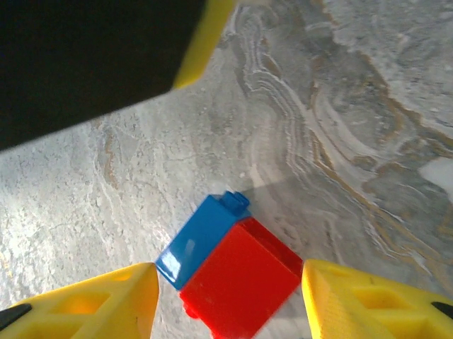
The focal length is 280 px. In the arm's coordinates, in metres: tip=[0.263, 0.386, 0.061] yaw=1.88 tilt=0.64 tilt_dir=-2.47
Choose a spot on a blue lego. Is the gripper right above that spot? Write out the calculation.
Blue lego: at (202, 241)
Going straight down, the gripper lands at: (237, 268)
Gap right in the picture: about -0.014 m
Gap up in the picture: about 0.011 m
Picture right, in the arm's axes = (cos(yaw), sin(yaw)) = (cos(1.88), sin(1.88)) = (-0.304, 0.953)
Picture up, in the arm's axes = (-sin(yaw), cos(yaw)) = (-0.953, -0.304)
Move = gap right * picture right + gap up * picture up = -0.014 * (-0.304, 0.953) + 0.011 * (-0.953, -0.304) = (-0.006, -0.017) m
Target = tip + move = (0.263, 0.386) + (-0.006, -0.017) = (0.257, 0.369) m
Distance to move = sqrt((-0.006)^2 + (-0.017)^2) = 0.018 m
Lined up (within 0.02 m)? 0.018 < 0.02, so yes
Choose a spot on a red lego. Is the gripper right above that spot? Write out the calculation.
Red lego: at (241, 286)
Going straight down, the gripper lands at: (237, 268)
Gap right in the picture: about 0.001 m
Gap up in the picture: about -0.007 m
Picture right, in the arm's axes = (cos(yaw), sin(yaw)) = (cos(1.88), sin(1.88)) = (-0.304, 0.953)
Picture up, in the arm's axes = (-sin(yaw), cos(yaw)) = (-0.953, -0.304)
Move = gap right * picture right + gap up * picture up = 0.001 * (-0.304, 0.953) + (-0.007) * (-0.953, -0.304) = (0.006, 0.003) m
Target = tip + move = (0.263, 0.386) + (0.006, 0.003) = (0.269, 0.389) m
Distance to move = sqrt(0.006^2 + 0.003^2) = 0.007 m
Lined up (within 0.02 m)? 0.007 < 0.02, so yes
